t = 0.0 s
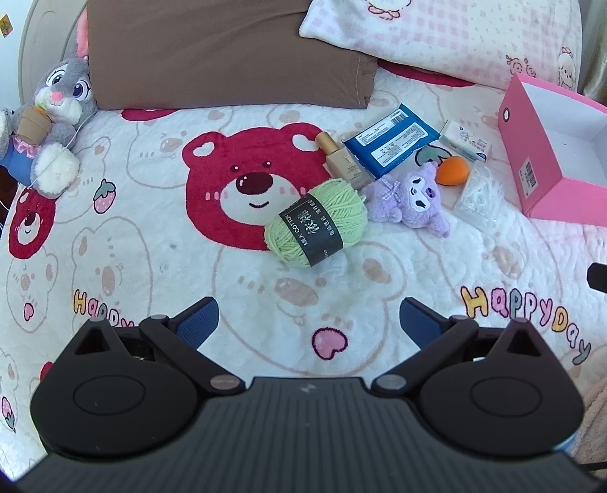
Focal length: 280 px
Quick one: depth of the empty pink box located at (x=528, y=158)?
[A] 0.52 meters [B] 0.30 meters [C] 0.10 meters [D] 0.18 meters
[B] 0.30 meters
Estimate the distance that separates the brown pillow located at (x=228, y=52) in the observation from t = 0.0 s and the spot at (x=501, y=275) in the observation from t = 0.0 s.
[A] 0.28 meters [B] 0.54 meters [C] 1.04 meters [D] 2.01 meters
[B] 0.54 meters
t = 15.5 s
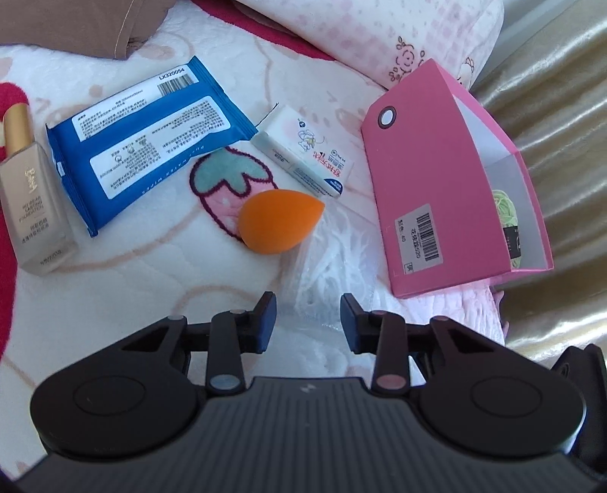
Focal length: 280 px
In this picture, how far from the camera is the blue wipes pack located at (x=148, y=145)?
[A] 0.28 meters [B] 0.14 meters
[B] 0.14 meters
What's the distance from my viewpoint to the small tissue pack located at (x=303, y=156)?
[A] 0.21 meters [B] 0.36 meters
[A] 0.21 meters
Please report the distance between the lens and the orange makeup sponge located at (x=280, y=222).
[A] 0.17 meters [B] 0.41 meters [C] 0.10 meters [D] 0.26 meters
[A] 0.17 meters
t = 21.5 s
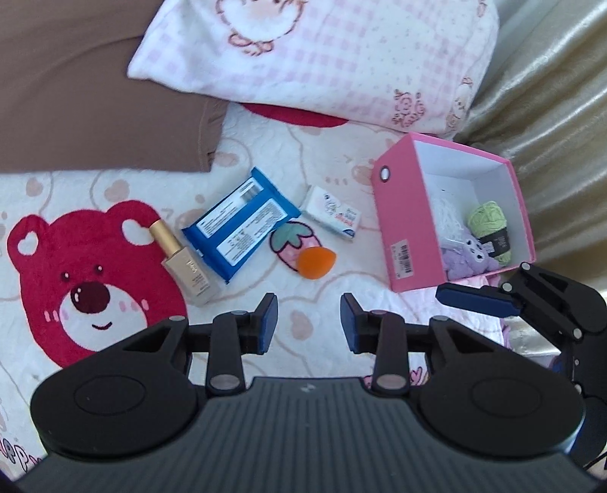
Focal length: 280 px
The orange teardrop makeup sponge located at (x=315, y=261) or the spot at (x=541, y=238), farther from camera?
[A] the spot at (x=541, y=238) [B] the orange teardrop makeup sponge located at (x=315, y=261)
[A] the spot at (x=541, y=238)
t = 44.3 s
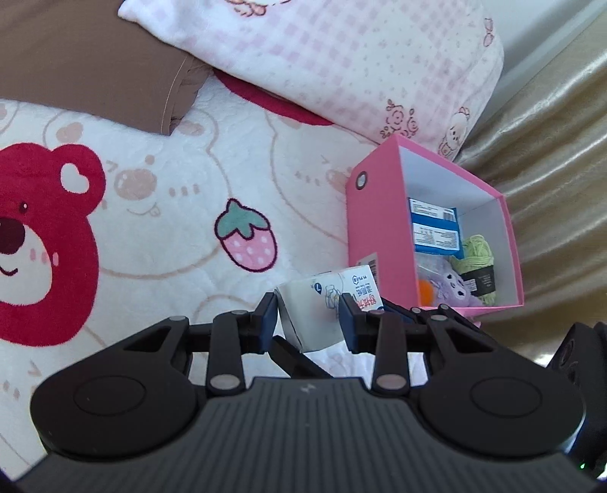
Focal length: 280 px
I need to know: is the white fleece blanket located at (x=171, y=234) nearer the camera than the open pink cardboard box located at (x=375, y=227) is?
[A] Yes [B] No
[A] Yes
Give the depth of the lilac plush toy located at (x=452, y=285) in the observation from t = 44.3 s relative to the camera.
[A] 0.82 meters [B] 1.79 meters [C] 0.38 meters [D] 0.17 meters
[C] 0.38 meters
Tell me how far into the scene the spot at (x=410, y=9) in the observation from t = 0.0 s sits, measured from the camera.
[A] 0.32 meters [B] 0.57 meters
[A] 0.32 meters
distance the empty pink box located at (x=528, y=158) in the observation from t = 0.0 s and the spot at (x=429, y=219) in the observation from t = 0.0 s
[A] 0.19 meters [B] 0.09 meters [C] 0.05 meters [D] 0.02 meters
[A] 0.19 meters
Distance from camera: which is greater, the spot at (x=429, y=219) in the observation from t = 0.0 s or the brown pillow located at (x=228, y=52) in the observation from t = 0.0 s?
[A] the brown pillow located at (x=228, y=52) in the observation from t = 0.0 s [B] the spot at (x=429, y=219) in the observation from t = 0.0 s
[A] the brown pillow located at (x=228, y=52) in the observation from t = 0.0 s
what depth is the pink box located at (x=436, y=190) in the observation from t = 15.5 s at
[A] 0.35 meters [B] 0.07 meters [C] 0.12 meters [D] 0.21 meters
[D] 0.21 meters
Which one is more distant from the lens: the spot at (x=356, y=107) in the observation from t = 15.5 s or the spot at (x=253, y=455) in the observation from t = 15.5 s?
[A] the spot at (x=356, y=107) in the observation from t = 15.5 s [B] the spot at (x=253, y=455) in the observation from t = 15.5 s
[A] the spot at (x=356, y=107) in the observation from t = 15.5 s
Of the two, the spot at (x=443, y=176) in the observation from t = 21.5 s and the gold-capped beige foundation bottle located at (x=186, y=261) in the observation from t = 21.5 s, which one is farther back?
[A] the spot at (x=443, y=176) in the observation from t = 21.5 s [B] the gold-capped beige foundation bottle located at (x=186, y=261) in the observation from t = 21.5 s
[A] the spot at (x=443, y=176) in the observation from t = 21.5 s
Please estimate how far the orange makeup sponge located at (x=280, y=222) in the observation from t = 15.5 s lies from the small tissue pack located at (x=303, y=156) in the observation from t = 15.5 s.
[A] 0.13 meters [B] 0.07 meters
[B] 0.07 meters
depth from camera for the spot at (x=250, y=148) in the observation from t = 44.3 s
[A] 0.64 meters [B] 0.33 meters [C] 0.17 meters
[B] 0.33 meters
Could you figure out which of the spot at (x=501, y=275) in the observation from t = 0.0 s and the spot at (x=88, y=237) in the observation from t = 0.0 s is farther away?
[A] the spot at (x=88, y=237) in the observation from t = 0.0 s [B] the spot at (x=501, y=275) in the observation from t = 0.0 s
[A] the spot at (x=88, y=237) in the observation from t = 0.0 s
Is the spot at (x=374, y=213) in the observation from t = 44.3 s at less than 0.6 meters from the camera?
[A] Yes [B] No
[A] Yes
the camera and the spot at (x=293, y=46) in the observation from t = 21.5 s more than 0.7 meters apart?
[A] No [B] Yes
[A] No
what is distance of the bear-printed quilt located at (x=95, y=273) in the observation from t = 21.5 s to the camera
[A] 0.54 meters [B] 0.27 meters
[B] 0.27 meters
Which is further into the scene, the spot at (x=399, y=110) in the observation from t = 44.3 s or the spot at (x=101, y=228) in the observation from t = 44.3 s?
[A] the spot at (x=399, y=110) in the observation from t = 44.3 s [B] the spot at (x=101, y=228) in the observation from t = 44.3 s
[A] the spot at (x=399, y=110) in the observation from t = 44.3 s
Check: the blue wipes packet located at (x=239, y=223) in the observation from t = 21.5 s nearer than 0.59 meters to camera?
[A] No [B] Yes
[B] Yes
